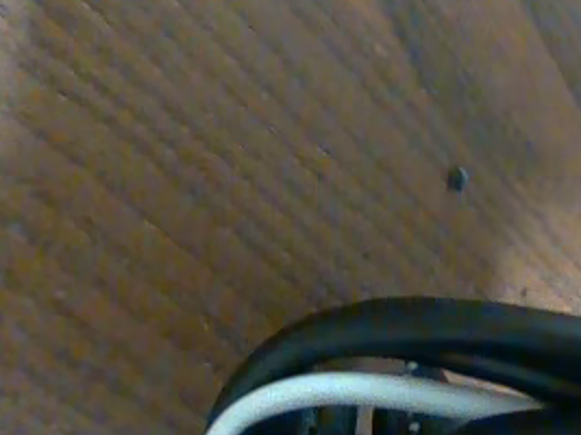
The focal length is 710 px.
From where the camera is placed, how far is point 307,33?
87 millimetres

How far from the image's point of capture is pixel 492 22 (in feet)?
0.322

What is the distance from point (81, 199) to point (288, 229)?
0.085 ft

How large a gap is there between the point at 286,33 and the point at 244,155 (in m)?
0.016

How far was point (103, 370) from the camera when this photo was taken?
8.8 centimetres

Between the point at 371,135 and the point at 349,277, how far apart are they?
2.0 cm

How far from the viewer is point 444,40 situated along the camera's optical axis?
96 mm

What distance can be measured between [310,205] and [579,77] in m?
0.050

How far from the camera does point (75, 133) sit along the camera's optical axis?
0.079 meters

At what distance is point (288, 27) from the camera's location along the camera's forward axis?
86mm

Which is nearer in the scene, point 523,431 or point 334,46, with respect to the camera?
point 523,431

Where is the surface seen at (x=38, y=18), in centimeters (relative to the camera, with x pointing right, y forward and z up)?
(-2.6, 7.5, 2.1)

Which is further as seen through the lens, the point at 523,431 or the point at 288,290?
the point at 288,290

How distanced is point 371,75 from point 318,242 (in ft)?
0.077

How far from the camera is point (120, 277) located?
0.282 ft

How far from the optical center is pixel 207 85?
8.4 centimetres

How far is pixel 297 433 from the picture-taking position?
0.248 ft

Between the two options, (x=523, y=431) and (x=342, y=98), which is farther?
(x=342, y=98)

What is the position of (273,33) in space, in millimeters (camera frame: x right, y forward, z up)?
(-2, 85, 22)

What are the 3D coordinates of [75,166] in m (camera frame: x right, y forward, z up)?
(-0.024, 0.080, 0.006)
